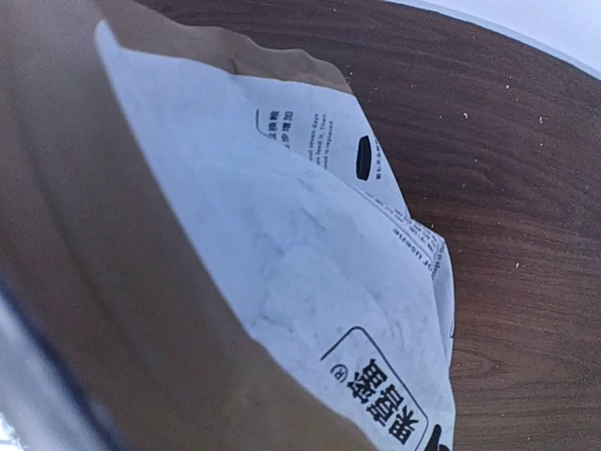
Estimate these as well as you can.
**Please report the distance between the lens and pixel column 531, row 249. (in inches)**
11.1

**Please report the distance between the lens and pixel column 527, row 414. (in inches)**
9.8

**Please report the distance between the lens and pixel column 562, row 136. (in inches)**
11.9

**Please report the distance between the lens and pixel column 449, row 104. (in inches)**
12.4

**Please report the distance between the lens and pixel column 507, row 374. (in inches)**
10.3

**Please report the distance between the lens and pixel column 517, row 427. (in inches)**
9.8

